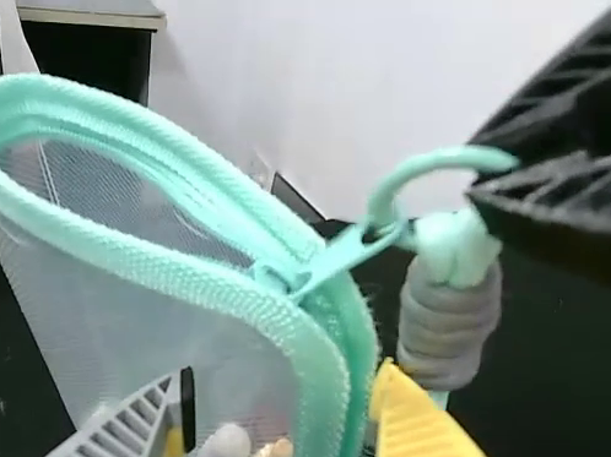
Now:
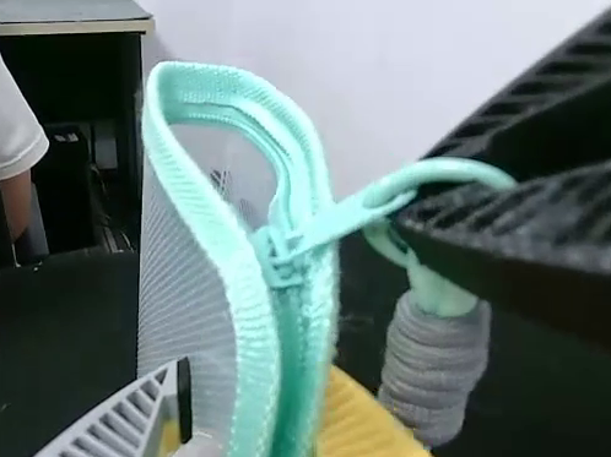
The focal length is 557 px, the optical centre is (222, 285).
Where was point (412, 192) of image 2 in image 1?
moved
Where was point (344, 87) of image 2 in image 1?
[347, 102]
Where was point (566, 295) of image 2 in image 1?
on the gripper
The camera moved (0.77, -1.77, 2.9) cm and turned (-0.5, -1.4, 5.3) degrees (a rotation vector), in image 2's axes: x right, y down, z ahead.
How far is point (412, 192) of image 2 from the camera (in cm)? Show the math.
In image 1: it moved, so can't triangulate
Depth ~ 8.8 cm
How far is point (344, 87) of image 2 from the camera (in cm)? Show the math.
In image 1: (347, 102)
Lens distortion: small
With the camera's turn undone = (347, 102) rotated by (0.5, 1.4, -5.3) degrees = (344, 84)
Disparity in y = 84 - 87 = -3 px, too small to triangulate
Depth ~ 121.1 cm
